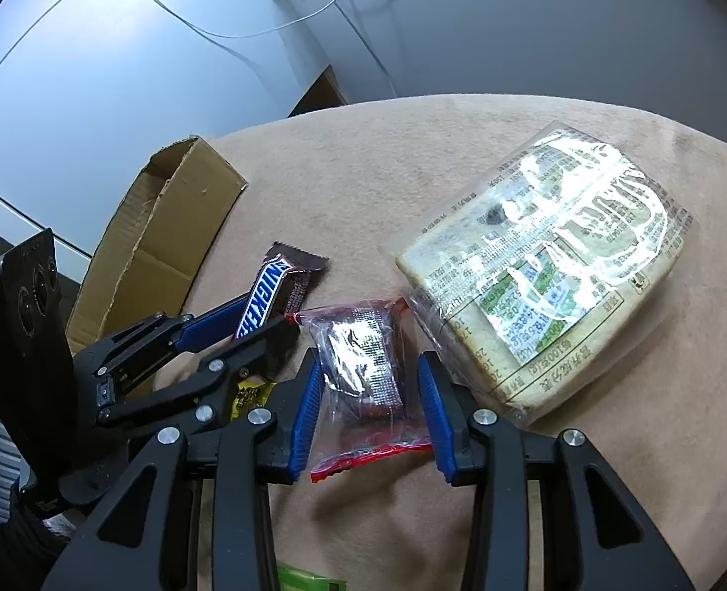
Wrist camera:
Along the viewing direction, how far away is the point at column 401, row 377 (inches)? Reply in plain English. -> I'd say 4.6 in.
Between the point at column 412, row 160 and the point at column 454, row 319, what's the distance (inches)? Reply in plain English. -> Roughly 4.5 in.
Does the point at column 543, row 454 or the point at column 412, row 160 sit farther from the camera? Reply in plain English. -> The point at column 412, row 160 is farther.
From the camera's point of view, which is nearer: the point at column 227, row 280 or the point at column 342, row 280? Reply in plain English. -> The point at column 342, row 280 is closer to the camera.
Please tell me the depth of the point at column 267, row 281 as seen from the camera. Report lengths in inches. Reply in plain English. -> The depth is 6.2 in.
